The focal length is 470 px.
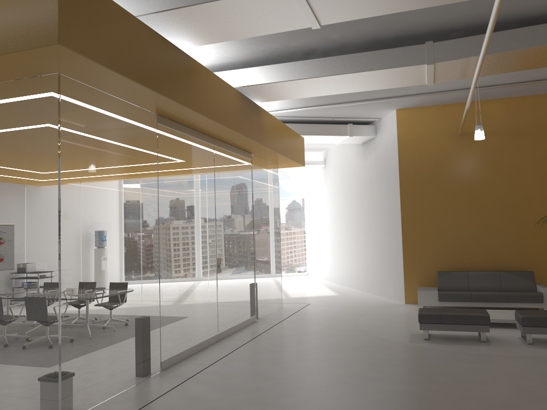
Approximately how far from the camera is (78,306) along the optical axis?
4.63 meters

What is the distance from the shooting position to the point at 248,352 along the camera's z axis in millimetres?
6774

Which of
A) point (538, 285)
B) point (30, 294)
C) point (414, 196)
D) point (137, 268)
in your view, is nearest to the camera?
point (30, 294)

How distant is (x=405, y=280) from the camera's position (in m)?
10.8

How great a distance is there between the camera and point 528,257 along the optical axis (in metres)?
10.1

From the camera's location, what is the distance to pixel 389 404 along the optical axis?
4.58 meters

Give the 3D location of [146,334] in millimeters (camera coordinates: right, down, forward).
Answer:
(-1524, 1556, 5691)

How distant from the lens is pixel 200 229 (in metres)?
7.16

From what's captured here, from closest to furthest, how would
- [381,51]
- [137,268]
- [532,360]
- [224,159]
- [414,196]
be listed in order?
1. [137,268]
2. [532,360]
3. [381,51]
4. [224,159]
5. [414,196]

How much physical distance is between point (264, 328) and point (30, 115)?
5413 mm

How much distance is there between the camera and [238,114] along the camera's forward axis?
7.51 metres

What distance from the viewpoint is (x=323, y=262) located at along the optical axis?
54.9 feet

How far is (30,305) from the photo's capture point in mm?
4486

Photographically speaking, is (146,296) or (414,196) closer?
(146,296)

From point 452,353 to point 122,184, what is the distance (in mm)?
4815

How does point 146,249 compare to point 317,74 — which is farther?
point 317,74

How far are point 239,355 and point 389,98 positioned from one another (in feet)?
20.6

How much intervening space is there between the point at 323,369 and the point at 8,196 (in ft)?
13.2

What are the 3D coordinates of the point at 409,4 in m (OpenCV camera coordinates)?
(1.47, -2.16, 5.10)

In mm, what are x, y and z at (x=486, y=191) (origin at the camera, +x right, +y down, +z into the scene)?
(4677, -299, 10382)

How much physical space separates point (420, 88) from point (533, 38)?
3239 millimetres

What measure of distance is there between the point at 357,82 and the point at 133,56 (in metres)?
3.80

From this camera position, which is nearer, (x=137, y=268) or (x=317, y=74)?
(x=137, y=268)
